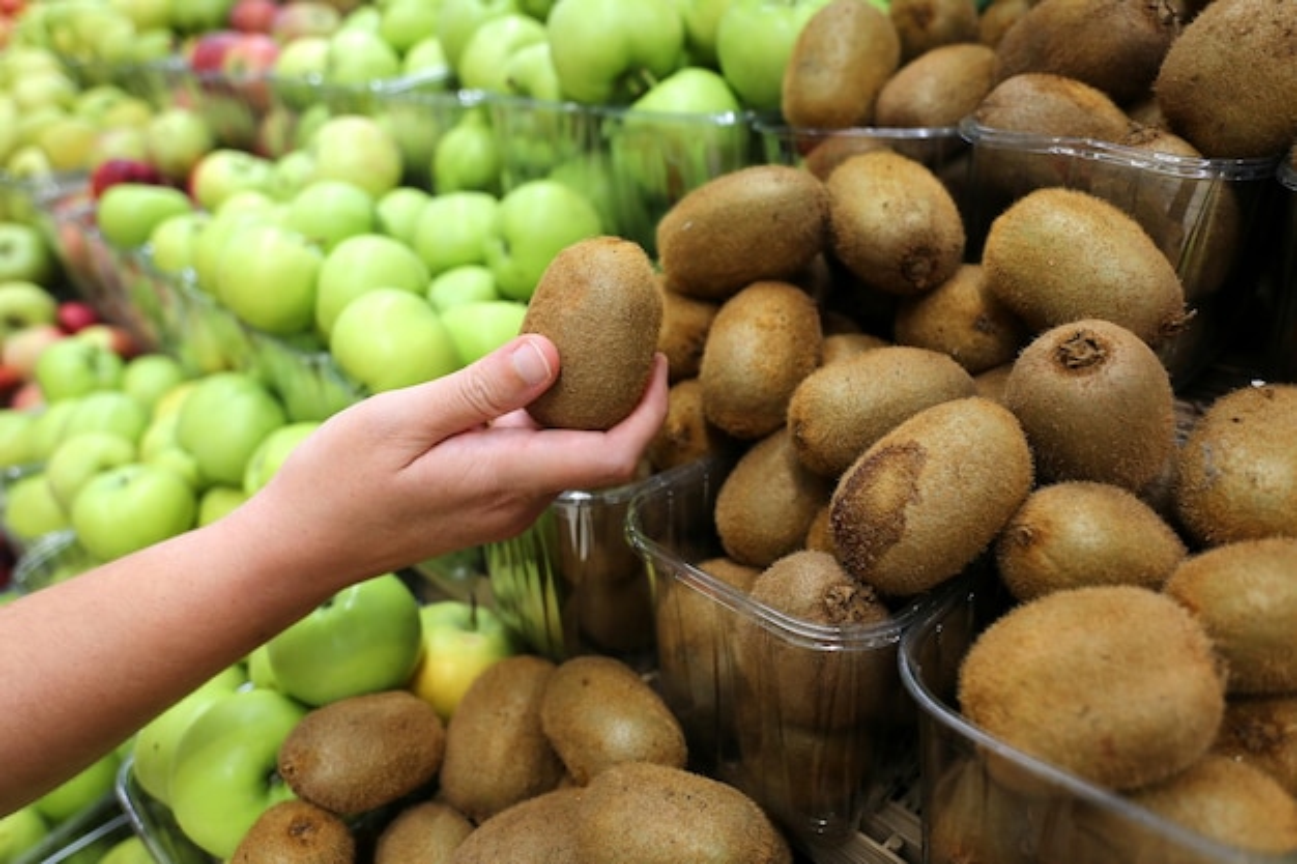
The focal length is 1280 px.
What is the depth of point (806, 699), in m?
0.411
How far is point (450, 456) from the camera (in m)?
0.436
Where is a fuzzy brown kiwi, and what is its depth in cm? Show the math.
Location: (1099, 684)
Edge pixels: (960, 666), (1223, 701)
Size in pixels = sqrt((1223 - 960)^2 + (701 - 666)^2) = 265 px
True size: about 6.9 cm
Distance from the camera = focal length * true size / size in pixels = 1280 * 6.9 / 265 = 33.3 cm
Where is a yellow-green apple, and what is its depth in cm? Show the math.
Location: (351, 643)
Edge pixels: (276, 680), (417, 610)
Size in pixels = sqrt((417 - 276)^2 + (680 - 610)^2) = 157 px
True size: about 6.4 cm
Distance from the camera = focal length * true size / size in pixels = 1280 * 6.4 / 157 = 52.2 cm
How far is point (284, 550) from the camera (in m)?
0.441
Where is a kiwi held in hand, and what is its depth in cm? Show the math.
Location: (595, 332)
Edge pixels: (585, 427), (608, 237)
Size in pixels = sqrt((608 - 585)^2 + (427 - 237)^2) = 191 px
True size: about 6.6 cm
Distance from the camera = focal length * true size / size in pixels = 1280 * 6.6 / 191 = 44.2 cm
